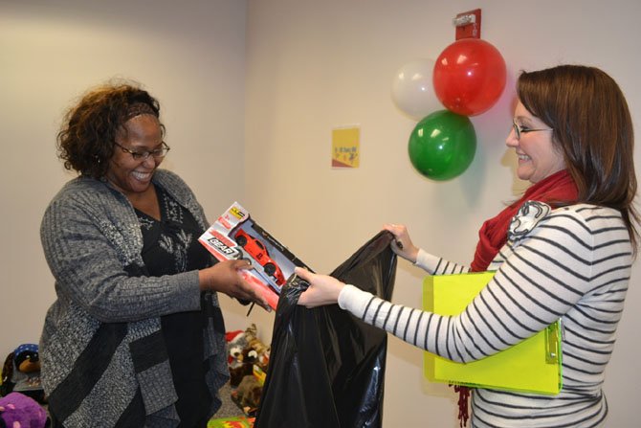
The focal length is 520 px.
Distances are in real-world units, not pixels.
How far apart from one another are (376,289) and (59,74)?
2946mm

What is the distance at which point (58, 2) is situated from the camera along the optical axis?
3.42 metres

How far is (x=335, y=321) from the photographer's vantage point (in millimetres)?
1354

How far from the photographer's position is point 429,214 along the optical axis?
2.39 meters

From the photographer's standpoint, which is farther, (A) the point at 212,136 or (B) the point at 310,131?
(A) the point at 212,136

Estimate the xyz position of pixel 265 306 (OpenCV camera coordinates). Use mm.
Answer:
(-156, 264, 1482)

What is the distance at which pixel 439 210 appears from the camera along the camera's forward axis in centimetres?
234

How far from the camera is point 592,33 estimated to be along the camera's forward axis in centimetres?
177

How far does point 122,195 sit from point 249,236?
0.39m

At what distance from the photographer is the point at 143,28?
12.0 ft

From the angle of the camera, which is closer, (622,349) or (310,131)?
(622,349)

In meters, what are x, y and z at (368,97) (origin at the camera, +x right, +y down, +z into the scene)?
(0.25, -0.61, 2.71)

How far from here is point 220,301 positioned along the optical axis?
3.90m

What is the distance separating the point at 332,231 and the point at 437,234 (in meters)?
0.83

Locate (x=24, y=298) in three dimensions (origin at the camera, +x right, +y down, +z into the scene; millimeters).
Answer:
(-1955, 556, 3441)

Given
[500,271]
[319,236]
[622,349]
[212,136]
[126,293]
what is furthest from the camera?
[212,136]

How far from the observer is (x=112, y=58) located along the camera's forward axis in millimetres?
3586

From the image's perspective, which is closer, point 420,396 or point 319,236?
point 420,396

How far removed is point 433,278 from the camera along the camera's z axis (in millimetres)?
1260

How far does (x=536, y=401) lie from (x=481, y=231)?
1.44 feet

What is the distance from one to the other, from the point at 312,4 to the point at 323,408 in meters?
2.60

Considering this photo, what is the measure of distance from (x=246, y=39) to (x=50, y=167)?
169cm

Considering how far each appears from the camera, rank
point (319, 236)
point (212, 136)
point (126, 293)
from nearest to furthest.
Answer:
point (126, 293) < point (319, 236) < point (212, 136)
